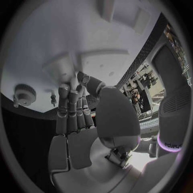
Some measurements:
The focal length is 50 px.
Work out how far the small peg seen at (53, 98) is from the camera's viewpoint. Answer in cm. 10.9 centimeters
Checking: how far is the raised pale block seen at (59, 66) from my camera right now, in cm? 7.1 centimeters
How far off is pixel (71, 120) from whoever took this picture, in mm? 85 millimeters
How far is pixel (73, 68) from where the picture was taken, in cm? 9.0 centimeters
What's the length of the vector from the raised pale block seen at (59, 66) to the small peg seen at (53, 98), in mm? 72 millimeters
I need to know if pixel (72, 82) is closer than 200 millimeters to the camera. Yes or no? yes
